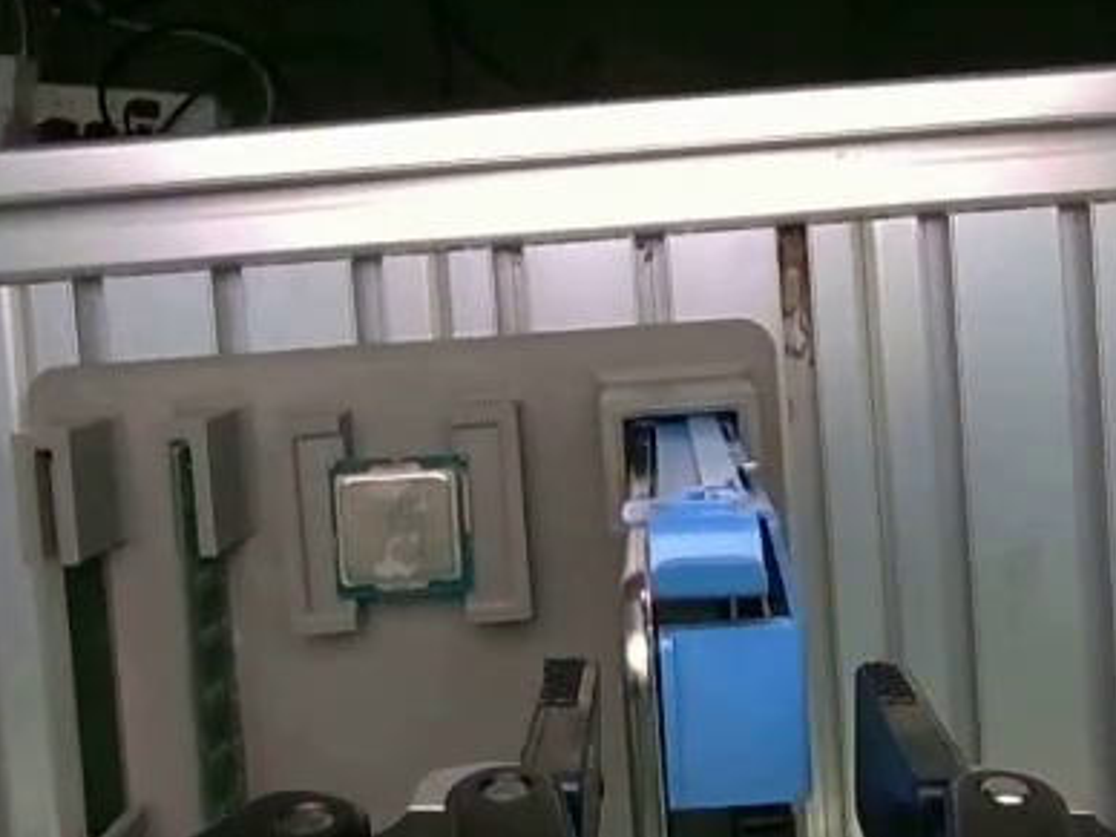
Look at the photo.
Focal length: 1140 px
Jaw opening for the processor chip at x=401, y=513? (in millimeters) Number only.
35
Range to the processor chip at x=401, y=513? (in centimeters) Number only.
30.0
